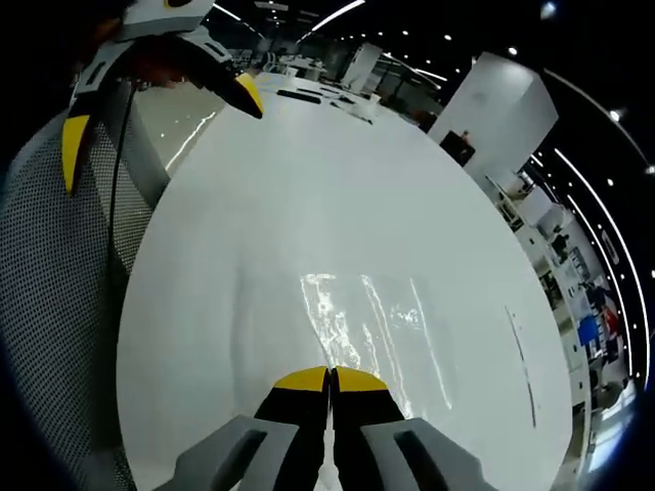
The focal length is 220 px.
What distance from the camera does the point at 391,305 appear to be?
0.22 m

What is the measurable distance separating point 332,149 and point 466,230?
0.36 meters

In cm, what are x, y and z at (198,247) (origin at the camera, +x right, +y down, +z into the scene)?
(-12.2, -1.3, 17.7)

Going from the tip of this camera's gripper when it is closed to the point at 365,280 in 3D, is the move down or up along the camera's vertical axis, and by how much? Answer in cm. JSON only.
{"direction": "up", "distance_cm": 3.4}

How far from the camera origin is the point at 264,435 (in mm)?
49

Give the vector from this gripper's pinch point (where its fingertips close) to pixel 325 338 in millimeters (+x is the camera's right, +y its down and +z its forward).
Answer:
(-13, 11, 48)

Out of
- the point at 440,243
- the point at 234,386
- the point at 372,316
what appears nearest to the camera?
the point at 234,386

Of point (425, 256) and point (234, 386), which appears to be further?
point (425, 256)

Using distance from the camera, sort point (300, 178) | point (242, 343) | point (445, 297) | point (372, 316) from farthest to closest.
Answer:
point (300, 178)
point (445, 297)
point (372, 316)
point (242, 343)

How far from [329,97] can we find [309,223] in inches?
34.66

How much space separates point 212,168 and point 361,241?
8.82 inches

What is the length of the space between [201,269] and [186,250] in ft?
0.09

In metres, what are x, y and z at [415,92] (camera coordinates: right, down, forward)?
(1.998, -3.885, 3.570)

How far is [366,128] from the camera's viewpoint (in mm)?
628

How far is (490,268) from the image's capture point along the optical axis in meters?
0.39

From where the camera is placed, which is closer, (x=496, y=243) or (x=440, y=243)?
(x=440, y=243)

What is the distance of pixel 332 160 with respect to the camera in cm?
37.0

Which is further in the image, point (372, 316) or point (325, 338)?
point (372, 316)

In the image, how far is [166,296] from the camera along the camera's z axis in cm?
14.0

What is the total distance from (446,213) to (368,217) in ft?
0.87

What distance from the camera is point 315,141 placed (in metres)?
0.40

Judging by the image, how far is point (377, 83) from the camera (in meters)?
3.93

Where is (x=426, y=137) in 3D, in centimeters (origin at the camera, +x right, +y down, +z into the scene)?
(63.4, -79.8, 113.3)

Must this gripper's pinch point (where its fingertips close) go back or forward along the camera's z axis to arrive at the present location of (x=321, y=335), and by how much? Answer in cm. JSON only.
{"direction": "forward", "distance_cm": 4.8}

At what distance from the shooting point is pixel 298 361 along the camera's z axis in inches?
6.12

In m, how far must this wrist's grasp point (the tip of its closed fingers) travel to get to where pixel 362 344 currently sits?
0.06

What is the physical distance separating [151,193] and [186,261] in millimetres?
117
